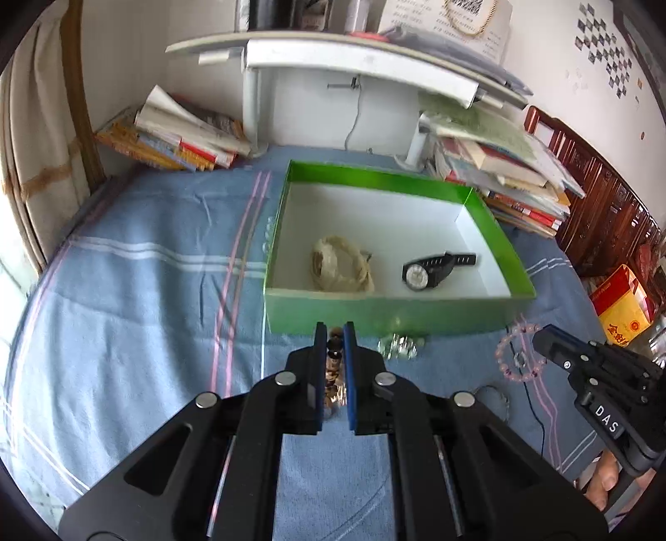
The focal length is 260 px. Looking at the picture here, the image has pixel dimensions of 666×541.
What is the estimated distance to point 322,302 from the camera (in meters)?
0.188

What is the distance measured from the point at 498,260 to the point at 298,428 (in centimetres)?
31.9

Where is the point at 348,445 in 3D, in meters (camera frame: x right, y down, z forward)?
(0.013, 0.151, 0.174)

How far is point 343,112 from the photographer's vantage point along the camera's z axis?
484mm

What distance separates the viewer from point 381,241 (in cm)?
33.7

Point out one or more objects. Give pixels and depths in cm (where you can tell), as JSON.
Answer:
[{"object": "cream bracelet", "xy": [341, 269]}, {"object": "blue bedsheet", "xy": [145, 299], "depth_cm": 22.8}, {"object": "black watch", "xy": [433, 269], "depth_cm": 28.0}]

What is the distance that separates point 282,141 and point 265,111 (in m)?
0.084

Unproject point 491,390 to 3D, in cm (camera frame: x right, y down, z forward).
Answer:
(17.1, 13.6, 21.2)

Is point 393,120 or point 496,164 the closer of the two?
point 496,164

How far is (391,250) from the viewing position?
1.073 ft

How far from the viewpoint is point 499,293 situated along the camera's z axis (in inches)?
10.88

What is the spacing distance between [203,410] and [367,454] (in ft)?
0.576

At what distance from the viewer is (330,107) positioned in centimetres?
47.5

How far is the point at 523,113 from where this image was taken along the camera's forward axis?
449mm

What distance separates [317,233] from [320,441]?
24.2 cm

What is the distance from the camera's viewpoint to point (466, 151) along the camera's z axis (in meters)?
0.345

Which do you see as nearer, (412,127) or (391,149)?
(412,127)

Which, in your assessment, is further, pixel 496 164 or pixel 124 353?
pixel 496 164
